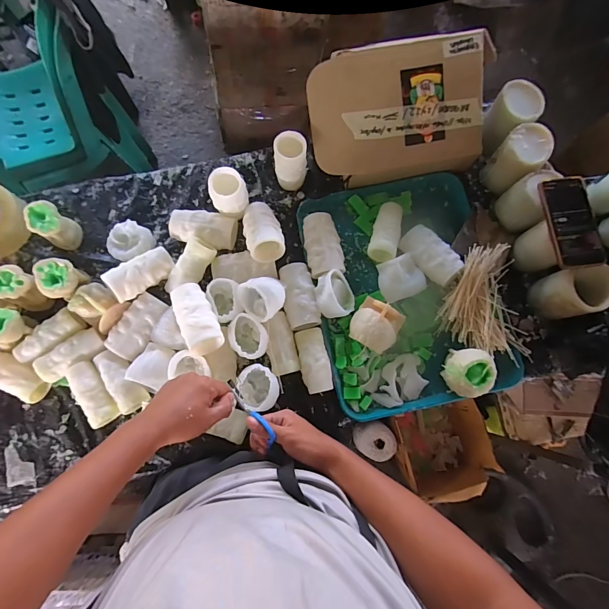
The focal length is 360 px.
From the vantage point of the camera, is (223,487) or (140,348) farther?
(140,348)

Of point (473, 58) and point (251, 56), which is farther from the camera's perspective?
point (251, 56)

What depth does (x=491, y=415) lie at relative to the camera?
3.809 feet

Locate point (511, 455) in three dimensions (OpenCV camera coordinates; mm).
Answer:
(746, 545, 1286)

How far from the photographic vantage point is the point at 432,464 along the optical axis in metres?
1.23

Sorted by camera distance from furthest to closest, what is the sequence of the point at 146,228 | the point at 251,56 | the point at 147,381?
the point at 251,56
the point at 146,228
the point at 147,381

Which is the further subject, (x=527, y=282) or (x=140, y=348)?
(x=527, y=282)

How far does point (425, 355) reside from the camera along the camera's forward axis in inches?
25.89

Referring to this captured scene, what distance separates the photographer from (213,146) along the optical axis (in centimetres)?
149.3

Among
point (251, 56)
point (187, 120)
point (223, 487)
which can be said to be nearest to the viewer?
point (223, 487)

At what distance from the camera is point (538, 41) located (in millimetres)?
1489

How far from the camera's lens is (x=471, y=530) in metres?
1.23

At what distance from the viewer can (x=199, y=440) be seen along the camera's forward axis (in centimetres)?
63.0

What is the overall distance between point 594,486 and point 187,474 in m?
0.81

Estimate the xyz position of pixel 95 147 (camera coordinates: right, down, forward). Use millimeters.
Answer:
(-607, -455, 1034)

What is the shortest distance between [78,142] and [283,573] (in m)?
1.13

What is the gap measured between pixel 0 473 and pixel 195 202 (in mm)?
588

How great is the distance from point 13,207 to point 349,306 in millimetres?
651

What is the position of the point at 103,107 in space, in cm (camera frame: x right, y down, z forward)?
(-56.1, -54.8, 99.3)

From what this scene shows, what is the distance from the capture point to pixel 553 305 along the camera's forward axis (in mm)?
628

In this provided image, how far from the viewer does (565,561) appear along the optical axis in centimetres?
121.2

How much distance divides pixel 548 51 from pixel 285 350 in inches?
68.88

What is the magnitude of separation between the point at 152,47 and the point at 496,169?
166.8cm
